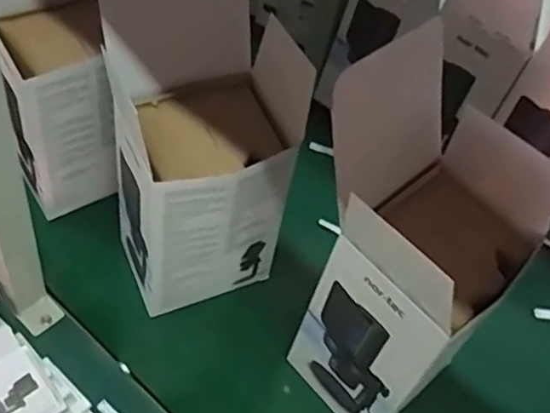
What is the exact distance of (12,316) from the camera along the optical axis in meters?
0.630

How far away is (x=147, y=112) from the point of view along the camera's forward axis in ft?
1.898

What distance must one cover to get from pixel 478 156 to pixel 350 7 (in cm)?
35.3

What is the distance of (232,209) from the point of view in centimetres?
58.9

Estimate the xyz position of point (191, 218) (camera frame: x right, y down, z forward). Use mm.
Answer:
(-77, 11, 575)

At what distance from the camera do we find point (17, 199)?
0.724 meters

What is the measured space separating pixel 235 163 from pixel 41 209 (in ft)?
1.025

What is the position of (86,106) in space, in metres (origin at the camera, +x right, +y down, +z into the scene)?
(-0.202, -0.108, 0.650)

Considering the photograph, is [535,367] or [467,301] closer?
[467,301]

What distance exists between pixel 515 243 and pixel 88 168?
46.5 centimetres

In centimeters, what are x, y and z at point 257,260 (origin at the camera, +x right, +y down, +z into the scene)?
(-2.0, 6.1, 71.0)

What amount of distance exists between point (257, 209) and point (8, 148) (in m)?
0.300

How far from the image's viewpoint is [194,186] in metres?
0.542

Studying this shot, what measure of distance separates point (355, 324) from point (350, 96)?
20.7 centimetres

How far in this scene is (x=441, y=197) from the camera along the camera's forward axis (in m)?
0.572

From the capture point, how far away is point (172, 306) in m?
0.692

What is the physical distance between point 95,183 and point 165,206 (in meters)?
0.242

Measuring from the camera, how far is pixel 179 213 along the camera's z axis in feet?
1.843

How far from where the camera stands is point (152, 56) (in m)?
0.671

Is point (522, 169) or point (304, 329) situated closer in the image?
point (522, 169)

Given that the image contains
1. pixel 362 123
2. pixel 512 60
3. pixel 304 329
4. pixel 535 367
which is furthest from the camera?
pixel 535 367

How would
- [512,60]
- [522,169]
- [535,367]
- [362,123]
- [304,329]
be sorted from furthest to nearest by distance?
[535,367] → [512,60] → [304,329] → [522,169] → [362,123]

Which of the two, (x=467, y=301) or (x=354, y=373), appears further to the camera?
(x=354, y=373)
